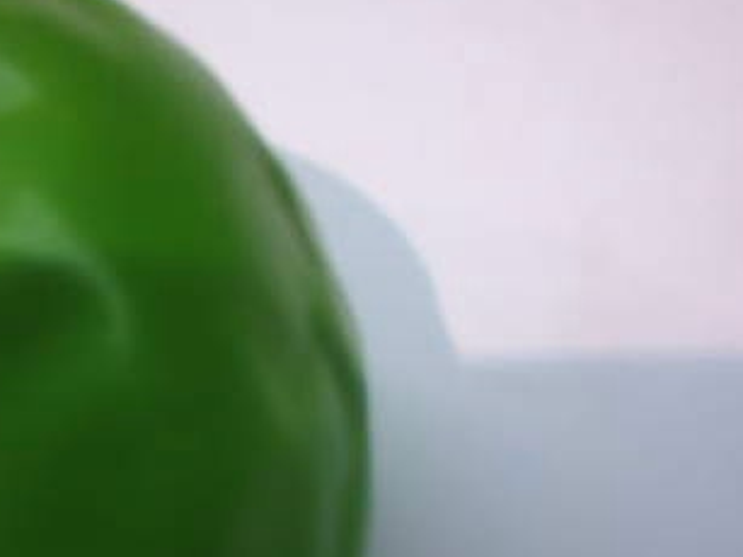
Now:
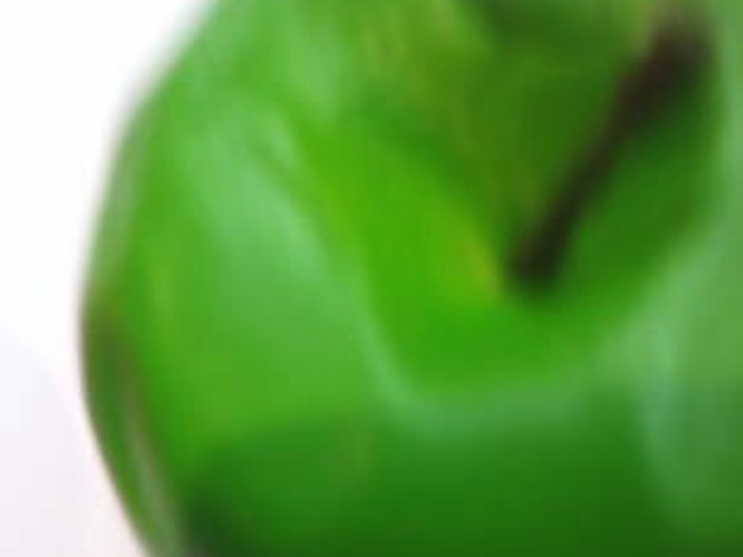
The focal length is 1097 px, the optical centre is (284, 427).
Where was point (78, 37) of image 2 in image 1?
out of view
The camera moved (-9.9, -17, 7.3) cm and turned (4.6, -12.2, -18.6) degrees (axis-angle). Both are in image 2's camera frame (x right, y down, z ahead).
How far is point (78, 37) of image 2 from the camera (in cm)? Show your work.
Match in image 1: out of view, so can't triangulate
Depth by eye ≈ 17.3 cm
